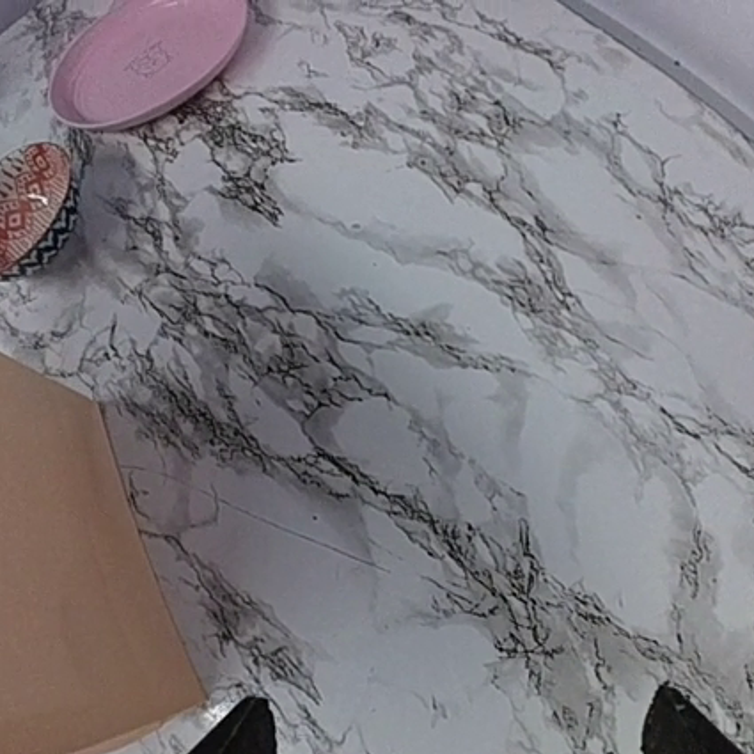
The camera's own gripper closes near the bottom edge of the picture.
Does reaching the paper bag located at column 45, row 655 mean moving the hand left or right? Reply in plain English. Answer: Confirmed: left.
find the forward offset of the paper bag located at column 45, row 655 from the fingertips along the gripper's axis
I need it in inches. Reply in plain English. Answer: Something like 2.8 inches.
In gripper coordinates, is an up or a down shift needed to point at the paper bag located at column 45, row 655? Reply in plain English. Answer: It's down.
